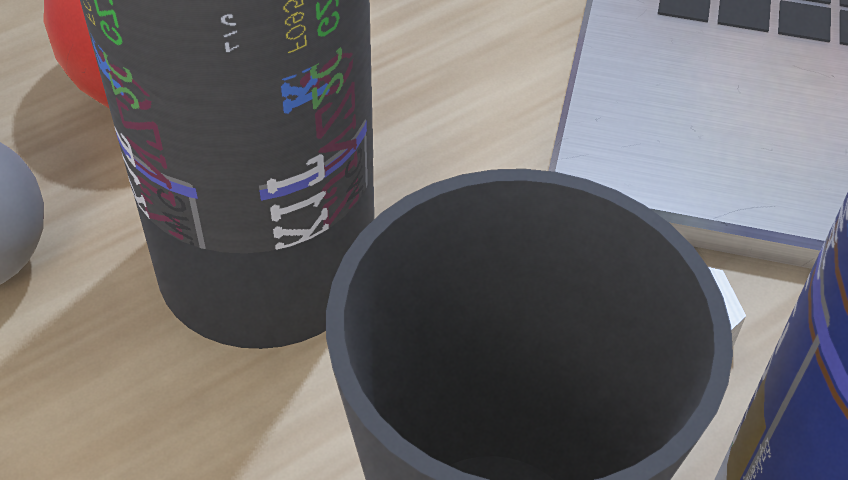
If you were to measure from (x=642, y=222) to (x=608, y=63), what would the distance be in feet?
0.500

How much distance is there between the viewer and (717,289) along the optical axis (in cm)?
19.5

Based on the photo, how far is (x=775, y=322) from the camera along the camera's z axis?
30.3 centimetres

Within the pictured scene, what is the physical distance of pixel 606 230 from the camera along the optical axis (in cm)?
21.2

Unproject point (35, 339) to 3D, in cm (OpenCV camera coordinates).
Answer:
(-10.1, 2.6, 29.5)

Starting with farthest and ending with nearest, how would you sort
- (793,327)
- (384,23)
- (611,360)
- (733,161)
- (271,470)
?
(384,23)
(733,161)
(271,470)
(611,360)
(793,327)

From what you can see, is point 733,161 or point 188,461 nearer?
point 188,461

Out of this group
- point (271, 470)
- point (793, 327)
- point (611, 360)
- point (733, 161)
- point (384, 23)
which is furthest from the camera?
point (384, 23)

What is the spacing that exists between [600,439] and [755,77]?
150 mm

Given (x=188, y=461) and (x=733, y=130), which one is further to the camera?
(x=733, y=130)

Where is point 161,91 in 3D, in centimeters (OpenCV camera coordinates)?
(-5.2, -3.0, 22.6)

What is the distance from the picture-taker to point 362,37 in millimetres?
240

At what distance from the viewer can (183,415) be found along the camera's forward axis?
0.924 feet

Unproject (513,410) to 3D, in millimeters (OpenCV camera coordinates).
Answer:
(20, 39, 258)

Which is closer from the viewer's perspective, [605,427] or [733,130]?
[605,427]

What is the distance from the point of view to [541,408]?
0.836ft

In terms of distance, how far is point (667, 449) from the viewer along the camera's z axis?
0.176m

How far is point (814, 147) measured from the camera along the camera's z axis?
0.327 m

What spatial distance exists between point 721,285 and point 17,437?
0.592 feet

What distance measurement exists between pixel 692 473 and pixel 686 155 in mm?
95

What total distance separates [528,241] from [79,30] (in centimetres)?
15.5

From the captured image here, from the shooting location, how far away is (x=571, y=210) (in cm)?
21.3

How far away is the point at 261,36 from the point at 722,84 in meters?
0.176
